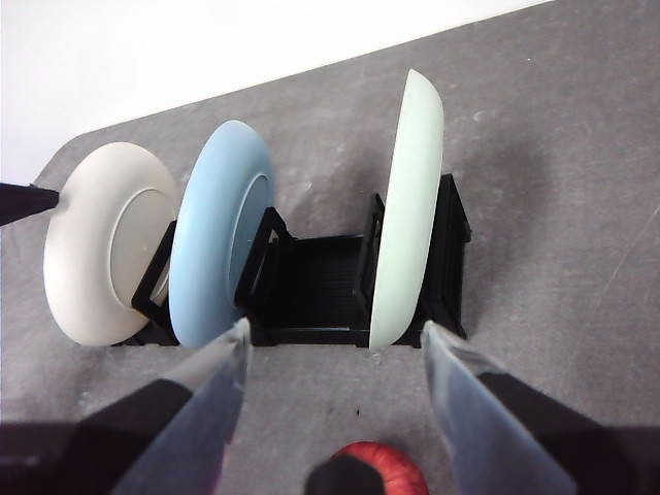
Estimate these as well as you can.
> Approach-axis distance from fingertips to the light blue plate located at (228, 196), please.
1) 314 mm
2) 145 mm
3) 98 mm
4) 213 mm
4) 213 mm
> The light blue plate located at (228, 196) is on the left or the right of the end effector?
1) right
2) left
2) left
